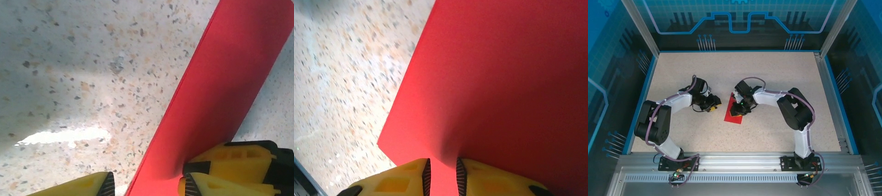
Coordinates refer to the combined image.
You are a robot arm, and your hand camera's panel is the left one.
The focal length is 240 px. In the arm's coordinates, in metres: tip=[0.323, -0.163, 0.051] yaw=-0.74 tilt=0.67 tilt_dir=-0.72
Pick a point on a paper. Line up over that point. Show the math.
Paper: pixel (225, 73)
Where the gripper would land: (99, 134)
Gap right in the picture ≈ 0.102 m
Gap up in the picture ≈ 0.011 m
Picture right, in the arm's axes = (cos(yaw), sin(yaw)) = (cos(-0.74), sin(-0.74)) = (0.738, -0.674)
Picture up, in the arm's axes = (-sin(yaw), cos(yaw)) = (0.674, 0.738)
Move = gap right × picture right + gap up × picture up = 0.102 × (0.738, -0.674) + 0.011 × (0.674, 0.738) = (0.083, -0.061) m
Target = tip + move = (0.323, -0.163) + (0.083, -0.061) = (0.406, -0.224) m
Length of the move = √(0.083² + (-0.061)²) = 0.103 m
Lined up before the move (within 0.02 m)? 0.103 ≥ 0.02, so no
